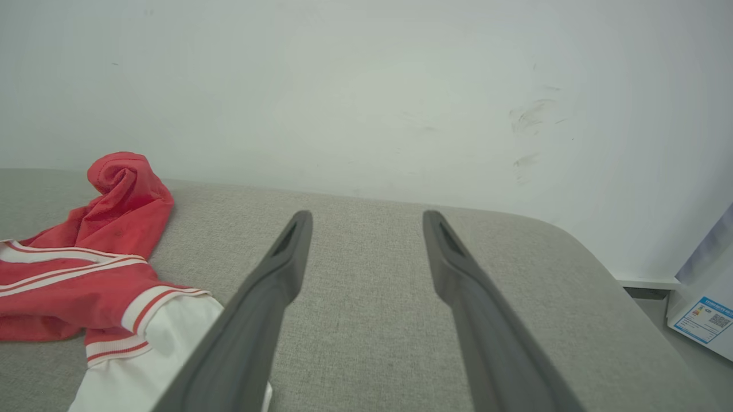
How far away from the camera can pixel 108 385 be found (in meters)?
0.183

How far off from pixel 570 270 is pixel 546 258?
2.8 cm

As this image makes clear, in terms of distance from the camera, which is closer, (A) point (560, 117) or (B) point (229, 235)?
(B) point (229, 235)

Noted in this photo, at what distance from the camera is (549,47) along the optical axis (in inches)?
18.81

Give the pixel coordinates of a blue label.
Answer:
(708, 317)

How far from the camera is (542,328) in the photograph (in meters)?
0.254

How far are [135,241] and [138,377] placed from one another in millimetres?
151

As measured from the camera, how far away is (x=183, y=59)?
21.03 inches

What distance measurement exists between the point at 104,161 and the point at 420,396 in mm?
409

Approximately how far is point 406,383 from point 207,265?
8.64 inches

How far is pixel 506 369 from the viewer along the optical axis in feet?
0.187

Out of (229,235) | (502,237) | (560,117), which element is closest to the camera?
(229,235)

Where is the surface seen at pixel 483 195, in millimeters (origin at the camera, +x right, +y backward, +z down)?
(261, -624, -25)

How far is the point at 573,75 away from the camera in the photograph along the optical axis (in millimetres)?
496

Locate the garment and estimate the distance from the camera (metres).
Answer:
(85, 269), 0.225 metres

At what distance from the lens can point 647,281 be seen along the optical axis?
2.357ft

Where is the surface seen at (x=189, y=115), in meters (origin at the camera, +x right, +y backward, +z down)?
(-0.380, -0.587, -0.195)

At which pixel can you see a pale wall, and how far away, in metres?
(366, 85), 0.533 metres

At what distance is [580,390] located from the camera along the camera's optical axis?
0.686 feet

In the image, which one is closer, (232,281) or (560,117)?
(232,281)
